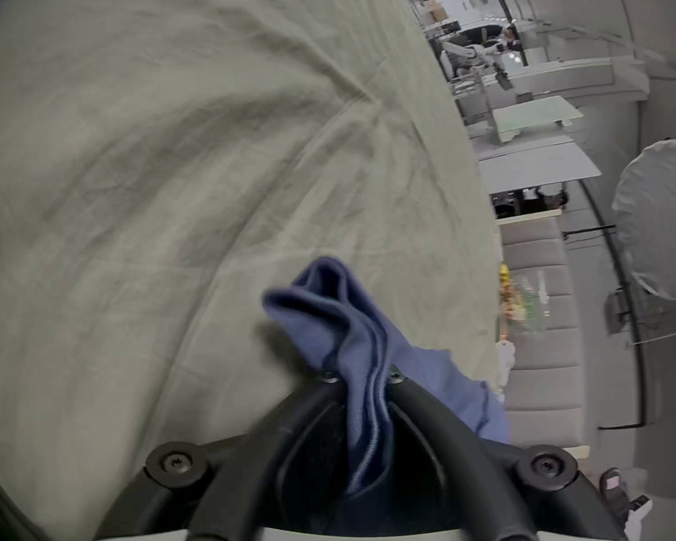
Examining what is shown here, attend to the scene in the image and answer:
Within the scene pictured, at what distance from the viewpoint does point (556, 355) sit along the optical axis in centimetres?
70.5

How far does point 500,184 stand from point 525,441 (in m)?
2.77

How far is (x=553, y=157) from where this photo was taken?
7.188 ft

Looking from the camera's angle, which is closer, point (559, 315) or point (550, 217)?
point (559, 315)

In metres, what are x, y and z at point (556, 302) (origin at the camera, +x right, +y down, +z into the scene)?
(0.907, 0.159, 0.803)

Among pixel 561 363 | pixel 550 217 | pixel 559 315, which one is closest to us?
pixel 561 363

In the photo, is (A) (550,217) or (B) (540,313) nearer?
(B) (540,313)

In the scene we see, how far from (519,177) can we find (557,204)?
1730mm

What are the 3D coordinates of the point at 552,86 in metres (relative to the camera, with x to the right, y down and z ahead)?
(4.477, -3.846, 3.070)

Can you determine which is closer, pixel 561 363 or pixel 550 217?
pixel 561 363

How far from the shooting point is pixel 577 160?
190.7cm

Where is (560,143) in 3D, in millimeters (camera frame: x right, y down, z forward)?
(2998, -1685, 2261)

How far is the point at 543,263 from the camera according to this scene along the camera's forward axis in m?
0.92

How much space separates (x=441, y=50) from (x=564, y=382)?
4.02m

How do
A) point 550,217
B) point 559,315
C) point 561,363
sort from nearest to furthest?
point 561,363, point 559,315, point 550,217

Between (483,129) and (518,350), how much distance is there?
13.190ft

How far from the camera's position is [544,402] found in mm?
653

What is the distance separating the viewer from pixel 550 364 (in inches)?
27.79

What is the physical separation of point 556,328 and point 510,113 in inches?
160.26

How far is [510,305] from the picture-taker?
31.61 inches

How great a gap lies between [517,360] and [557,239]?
64.3 cm

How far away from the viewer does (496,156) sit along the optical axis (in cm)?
289.1

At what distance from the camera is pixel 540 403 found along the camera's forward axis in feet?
2.16
